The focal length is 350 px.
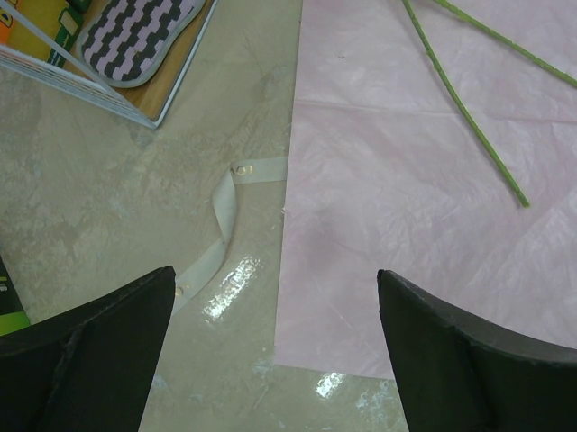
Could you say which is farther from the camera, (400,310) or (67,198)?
(67,198)

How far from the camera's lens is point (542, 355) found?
6.3cm

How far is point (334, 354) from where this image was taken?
1.122ft

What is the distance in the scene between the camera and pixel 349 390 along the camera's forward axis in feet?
1.119

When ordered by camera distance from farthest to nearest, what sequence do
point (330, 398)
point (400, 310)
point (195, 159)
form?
point (195, 159), point (330, 398), point (400, 310)

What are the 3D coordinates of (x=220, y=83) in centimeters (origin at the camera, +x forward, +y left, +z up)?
(37.4, 7.9, 14.5)

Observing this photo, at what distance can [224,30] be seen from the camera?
0.379m

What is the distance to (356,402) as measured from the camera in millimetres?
340

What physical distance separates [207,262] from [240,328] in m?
0.074

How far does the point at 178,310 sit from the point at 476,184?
32.6 centimetres

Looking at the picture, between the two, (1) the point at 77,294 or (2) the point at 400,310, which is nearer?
(2) the point at 400,310

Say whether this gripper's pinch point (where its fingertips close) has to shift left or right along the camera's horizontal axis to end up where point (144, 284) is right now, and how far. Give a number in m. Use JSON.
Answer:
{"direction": "left", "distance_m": 0.043}

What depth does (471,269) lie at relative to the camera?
13.46 inches

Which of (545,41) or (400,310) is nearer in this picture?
(400,310)

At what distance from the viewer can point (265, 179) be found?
1.190 ft

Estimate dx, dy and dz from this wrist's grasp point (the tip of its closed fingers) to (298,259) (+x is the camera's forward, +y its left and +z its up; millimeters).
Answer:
(203, -13, -16)

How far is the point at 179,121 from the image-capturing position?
1.222 feet

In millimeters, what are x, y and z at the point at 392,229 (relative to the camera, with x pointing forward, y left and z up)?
(349, -98, -11)

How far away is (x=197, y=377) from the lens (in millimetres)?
349

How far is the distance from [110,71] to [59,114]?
8.7 centimetres

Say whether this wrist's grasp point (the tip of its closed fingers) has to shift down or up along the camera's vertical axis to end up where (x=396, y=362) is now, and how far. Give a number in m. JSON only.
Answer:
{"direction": "down", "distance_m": 0.026}

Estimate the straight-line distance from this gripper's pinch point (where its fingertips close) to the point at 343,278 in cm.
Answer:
21.0

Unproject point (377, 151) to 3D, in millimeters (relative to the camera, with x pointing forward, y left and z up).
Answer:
(357, -84, 68)

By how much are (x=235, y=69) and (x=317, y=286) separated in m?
0.244

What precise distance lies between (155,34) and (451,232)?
1.167ft

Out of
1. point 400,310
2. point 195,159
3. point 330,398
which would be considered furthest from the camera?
point 195,159

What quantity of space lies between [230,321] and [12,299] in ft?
0.735
